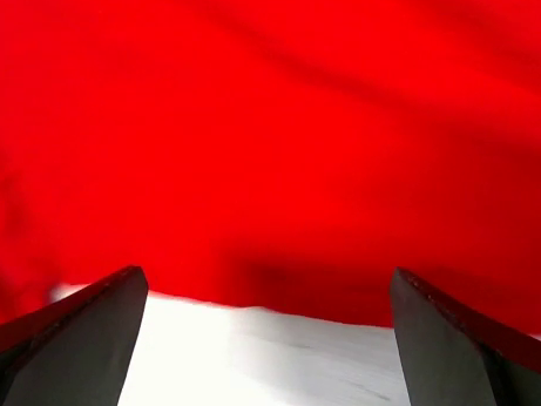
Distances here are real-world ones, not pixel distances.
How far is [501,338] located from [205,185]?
148 mm

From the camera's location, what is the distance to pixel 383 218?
0.589 ft

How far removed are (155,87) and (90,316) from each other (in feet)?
0.424

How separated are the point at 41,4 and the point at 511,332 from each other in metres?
0.244

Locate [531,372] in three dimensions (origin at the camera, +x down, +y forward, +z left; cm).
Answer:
(2.5, 6.6, -3.9)

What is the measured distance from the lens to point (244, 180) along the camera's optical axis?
0.201 metres

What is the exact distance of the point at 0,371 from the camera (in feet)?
0.244

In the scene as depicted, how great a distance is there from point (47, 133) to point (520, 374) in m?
0.243

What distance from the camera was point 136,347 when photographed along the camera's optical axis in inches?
9.83

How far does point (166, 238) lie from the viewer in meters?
0.224

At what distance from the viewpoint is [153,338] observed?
0.243m

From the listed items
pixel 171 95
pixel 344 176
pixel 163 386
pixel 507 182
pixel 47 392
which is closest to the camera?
pixel 47 392

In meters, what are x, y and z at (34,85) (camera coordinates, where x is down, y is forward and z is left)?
(-0.061, 0.243, 0.121)

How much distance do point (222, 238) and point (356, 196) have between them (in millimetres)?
66

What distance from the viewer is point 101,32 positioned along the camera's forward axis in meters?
0.216

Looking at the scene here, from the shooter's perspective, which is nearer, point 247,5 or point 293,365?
point 247,5

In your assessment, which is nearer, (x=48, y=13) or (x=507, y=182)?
(x=507, y=182)

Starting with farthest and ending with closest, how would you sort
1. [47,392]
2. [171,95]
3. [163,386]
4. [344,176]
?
[163,386] > [171,95] > [344,176] > [47,392]

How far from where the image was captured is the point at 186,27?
19.8 cm

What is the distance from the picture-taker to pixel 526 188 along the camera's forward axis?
6.15 inches

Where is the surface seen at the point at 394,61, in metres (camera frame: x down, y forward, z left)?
(-0.051, 0.166, -0.045)

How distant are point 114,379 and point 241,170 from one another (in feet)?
0.341
